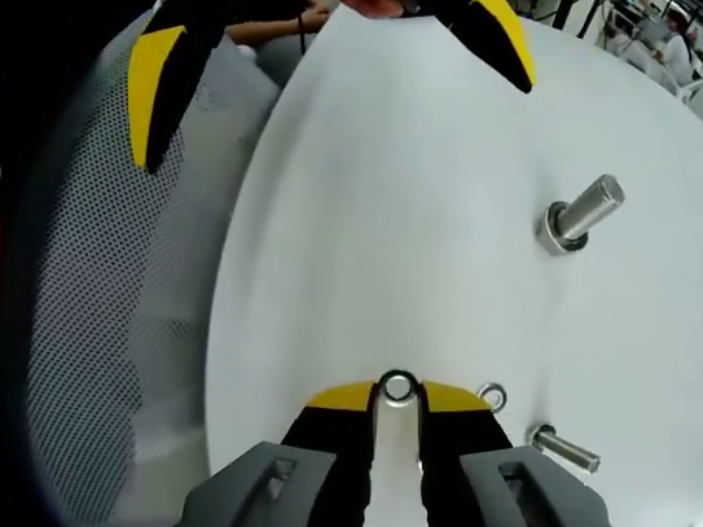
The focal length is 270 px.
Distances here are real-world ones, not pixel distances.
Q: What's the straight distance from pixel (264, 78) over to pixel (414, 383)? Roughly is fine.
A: 28 centimetres
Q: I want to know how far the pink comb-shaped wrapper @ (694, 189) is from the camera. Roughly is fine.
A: not in frame
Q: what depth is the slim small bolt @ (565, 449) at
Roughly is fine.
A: 8 centimetres
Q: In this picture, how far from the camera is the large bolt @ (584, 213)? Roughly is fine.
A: 11 centimetres
